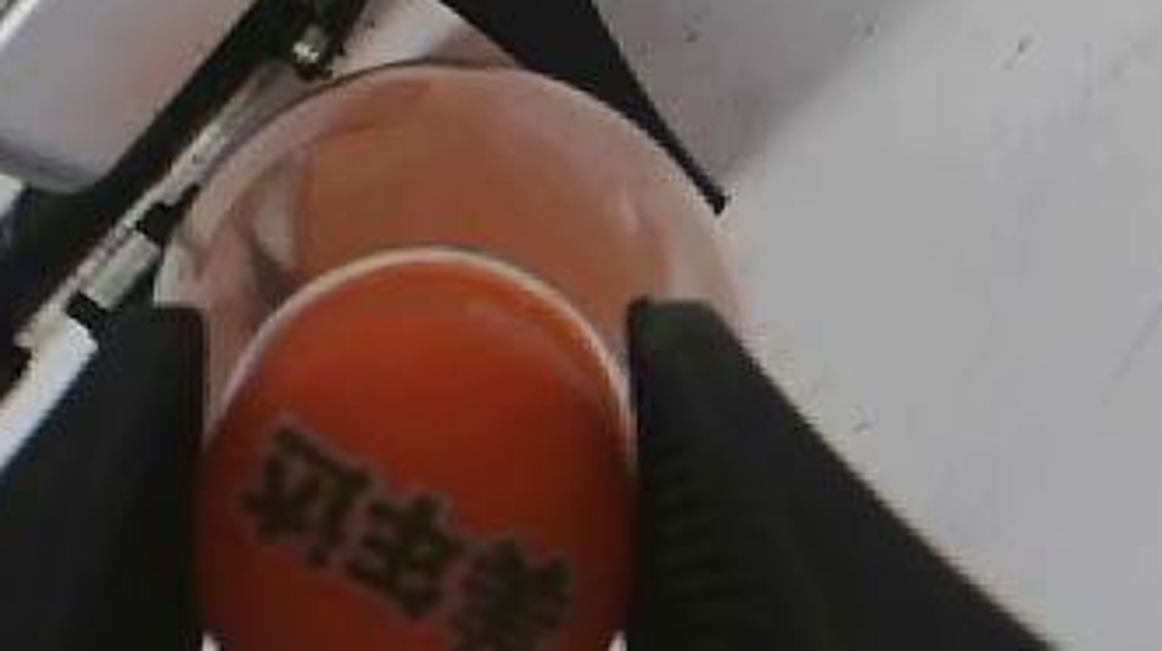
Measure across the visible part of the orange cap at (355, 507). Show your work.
True size: about 2.7 cm
Endpoints: (201, 507), (631, 507)
Size in pixels = 631 - 201 = 430 px
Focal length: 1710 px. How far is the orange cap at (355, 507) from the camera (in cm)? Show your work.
Distance from the camera = focal length * true size / size in pixels = 1710 * 2.7 / 430 = 10.7 cm
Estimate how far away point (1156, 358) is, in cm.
33.5
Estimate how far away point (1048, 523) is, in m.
0.339
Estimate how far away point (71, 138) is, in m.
0.193
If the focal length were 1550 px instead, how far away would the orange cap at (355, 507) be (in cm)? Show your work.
Distance from the camera = focal length * true size / size in pixels = 1550 * 2.7 / 430 = 9.7 cm
